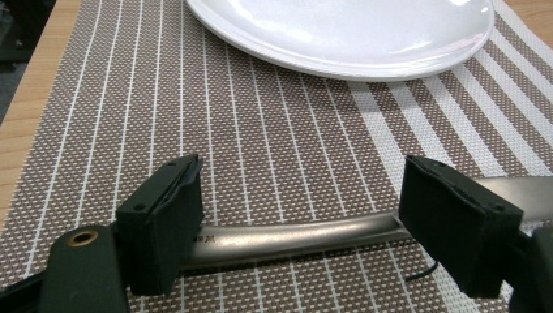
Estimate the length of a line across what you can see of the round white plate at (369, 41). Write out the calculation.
Real size ≈ 14.3 cm
Edges: (224, 40), (487, 40)
Apparent size = 487 - 224 = 263 px
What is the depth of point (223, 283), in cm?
9.8
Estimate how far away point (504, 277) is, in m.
0.06
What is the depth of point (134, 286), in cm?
6.6
